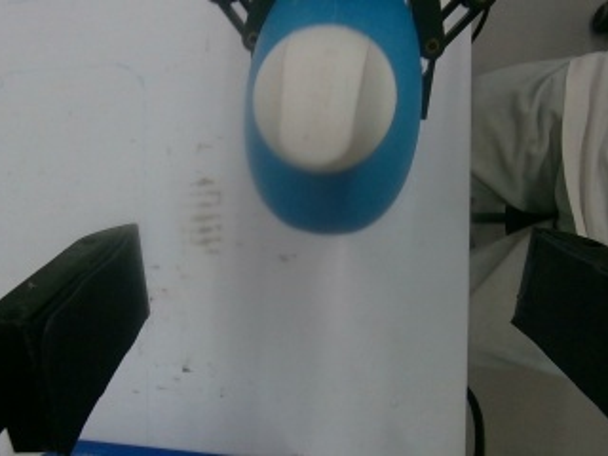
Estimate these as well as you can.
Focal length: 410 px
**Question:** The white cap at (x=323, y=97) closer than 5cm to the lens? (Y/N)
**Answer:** N

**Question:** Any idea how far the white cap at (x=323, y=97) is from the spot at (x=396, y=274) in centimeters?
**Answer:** 29.1

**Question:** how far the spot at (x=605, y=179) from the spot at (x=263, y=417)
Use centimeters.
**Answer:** 41.2

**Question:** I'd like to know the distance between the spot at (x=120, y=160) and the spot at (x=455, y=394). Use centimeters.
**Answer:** 37.8

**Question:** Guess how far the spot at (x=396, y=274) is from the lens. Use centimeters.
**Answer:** 36.9

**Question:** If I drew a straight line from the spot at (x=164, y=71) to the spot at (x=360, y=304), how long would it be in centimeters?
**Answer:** 28.8

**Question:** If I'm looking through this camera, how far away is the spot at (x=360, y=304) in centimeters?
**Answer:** 37.3

